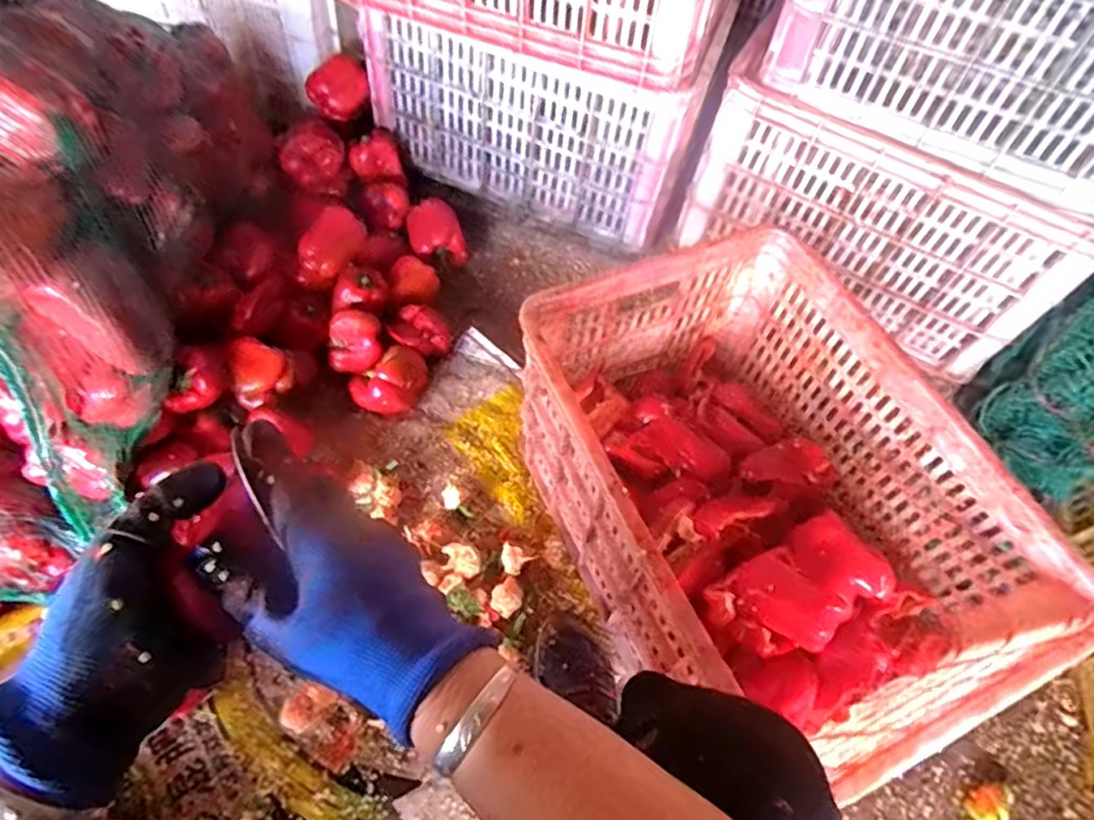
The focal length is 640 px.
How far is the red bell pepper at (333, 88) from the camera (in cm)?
100.4
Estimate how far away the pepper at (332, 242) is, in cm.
91.9
